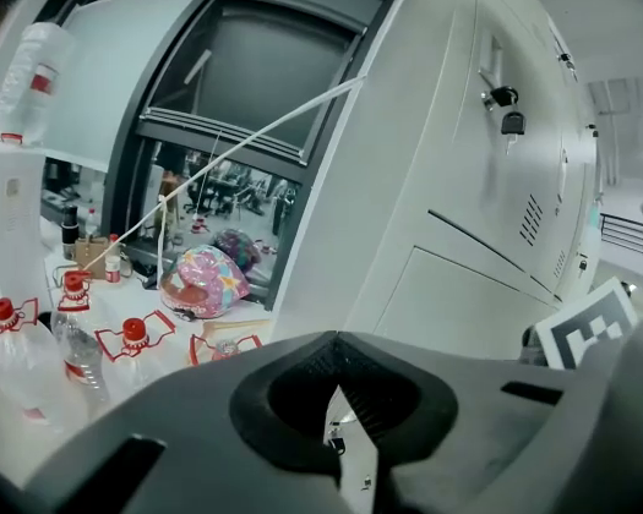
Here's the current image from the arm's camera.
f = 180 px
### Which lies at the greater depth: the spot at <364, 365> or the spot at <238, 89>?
the spot at <238, 89>

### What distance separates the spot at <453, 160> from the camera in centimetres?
12.0 cm

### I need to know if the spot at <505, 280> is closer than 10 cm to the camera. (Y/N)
N

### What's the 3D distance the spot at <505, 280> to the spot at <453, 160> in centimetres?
19.4 cm

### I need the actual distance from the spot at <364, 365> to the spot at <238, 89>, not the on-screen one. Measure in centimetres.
114.2 cm

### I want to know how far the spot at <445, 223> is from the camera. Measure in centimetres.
13.7 cm

